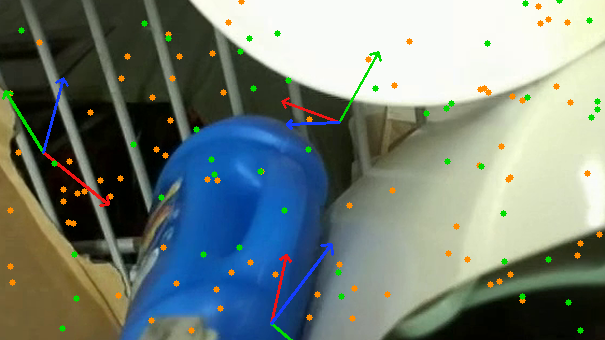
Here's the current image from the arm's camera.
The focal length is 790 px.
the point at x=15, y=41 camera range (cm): 27.4
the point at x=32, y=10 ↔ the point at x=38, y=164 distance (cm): 6.0
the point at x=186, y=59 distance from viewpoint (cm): 27.0
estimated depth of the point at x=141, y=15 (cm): 26.5
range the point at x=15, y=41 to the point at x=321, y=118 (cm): 10.6
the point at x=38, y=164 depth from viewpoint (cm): 29.3
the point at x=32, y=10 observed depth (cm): 26.1
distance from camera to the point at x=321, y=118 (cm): 27.8
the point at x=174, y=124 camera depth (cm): 27.9
